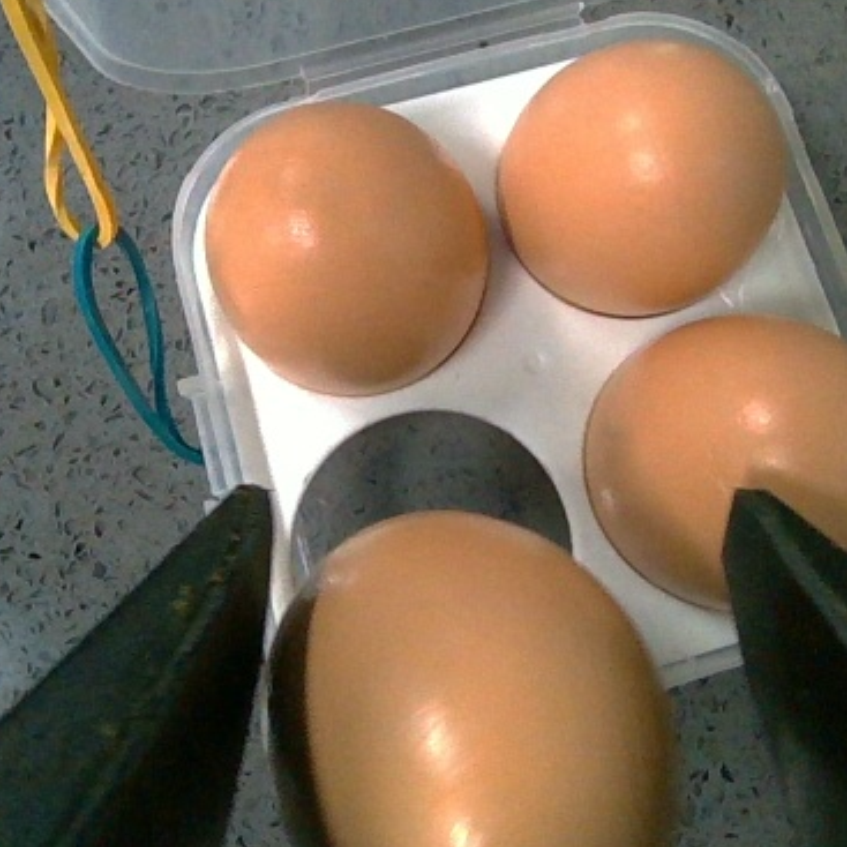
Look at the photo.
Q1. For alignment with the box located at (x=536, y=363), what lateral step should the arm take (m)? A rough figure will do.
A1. Close to 0.01 m to the right.

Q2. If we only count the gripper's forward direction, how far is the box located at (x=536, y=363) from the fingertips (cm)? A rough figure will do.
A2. Around 4 cm to go.

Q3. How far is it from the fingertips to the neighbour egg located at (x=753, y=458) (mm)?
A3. Something like 37 mm.

